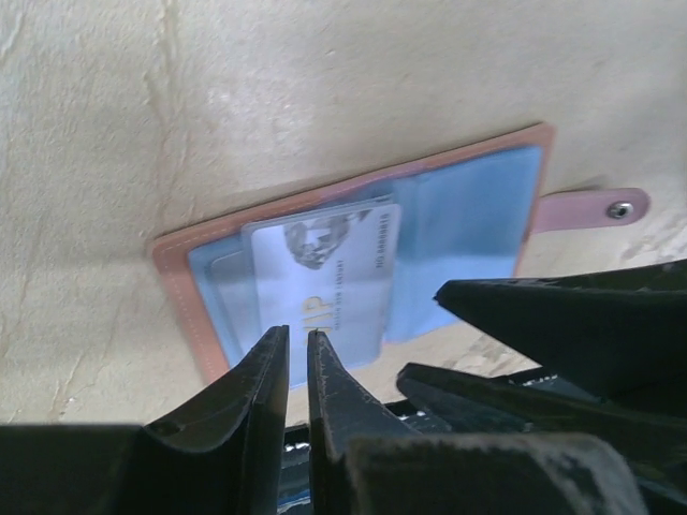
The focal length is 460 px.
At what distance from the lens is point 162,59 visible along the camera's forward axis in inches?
4.58

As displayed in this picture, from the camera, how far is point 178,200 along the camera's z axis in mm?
142

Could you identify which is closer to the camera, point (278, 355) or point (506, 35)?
point (278, 355)

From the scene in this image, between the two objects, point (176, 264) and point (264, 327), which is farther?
point (264, 327)

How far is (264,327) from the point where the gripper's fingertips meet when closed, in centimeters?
3.8

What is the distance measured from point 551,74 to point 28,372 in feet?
0.720

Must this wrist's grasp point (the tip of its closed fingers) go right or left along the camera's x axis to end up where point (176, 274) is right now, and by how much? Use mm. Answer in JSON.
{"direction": "left", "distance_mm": 42}

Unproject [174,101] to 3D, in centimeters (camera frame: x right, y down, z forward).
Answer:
(-4.6, -4.3, 12.4)

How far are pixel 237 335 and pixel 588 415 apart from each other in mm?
121

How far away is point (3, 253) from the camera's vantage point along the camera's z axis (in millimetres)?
130

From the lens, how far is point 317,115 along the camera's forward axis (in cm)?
14.4

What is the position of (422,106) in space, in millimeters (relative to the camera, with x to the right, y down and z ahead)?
(27, -51, 158)

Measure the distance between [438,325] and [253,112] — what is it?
14.8 cm

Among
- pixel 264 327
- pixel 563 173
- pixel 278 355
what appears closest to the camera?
pixel 278 355

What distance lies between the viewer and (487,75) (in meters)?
0.161

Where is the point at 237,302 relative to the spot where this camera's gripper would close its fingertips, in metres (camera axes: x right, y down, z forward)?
(-0.024, -0.009, 0.021)

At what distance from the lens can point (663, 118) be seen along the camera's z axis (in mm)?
217

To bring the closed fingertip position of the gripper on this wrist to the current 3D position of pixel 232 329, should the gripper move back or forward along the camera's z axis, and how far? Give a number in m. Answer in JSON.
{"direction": "forward", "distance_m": 0.029}

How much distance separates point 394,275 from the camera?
0.198 meters

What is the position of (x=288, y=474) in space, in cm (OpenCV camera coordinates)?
(-3.4, 13.1, 27.4)

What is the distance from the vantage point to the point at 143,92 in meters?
0.119

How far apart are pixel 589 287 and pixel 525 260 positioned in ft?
0.308

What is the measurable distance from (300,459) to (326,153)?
194 mm

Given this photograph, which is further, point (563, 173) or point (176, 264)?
point (563, 173)

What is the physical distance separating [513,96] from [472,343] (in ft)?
0.510

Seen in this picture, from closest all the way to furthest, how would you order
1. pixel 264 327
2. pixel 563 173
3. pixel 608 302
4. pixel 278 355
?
pixel 278 355 < pixel 608 302 < pixel 264 327 < pixel 563 173

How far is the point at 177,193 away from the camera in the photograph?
0.141m
